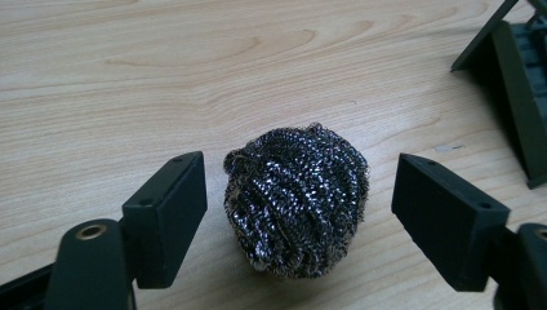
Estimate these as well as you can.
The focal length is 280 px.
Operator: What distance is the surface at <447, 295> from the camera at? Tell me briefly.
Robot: The depth at the surface at <447, 295> is 5.1 inches.
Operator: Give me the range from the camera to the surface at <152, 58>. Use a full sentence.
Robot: From the lens, the surface at <152, 58> is about 7.0 inches away.
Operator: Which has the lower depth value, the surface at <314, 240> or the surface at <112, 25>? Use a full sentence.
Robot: From the camera's viewpoint, the closer of the surface at <314, 240> and the surface at <112, 25> is the surface at <314, 240>.
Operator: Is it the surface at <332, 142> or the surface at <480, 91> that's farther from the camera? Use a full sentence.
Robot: Of the surface at <332, 142> and the surface at <480, 91>, the more distant from the viewpoint is the surface at <480, 91>.
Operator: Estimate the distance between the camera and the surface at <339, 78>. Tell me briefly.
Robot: The surface at <339, 78> is at a depth of 7.3 inches.
